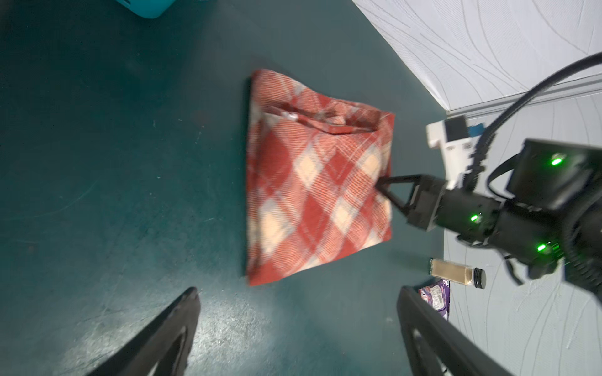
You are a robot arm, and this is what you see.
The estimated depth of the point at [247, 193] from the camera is 0.241 m.
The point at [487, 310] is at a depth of 0.544 m.
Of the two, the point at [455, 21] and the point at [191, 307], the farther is the point at [455, 21].
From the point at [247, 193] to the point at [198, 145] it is 0.069 m.
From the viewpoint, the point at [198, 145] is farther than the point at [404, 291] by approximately 0.122 m.
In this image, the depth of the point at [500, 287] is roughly 0.536 m.
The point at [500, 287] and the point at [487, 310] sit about 0.066 m from each other.
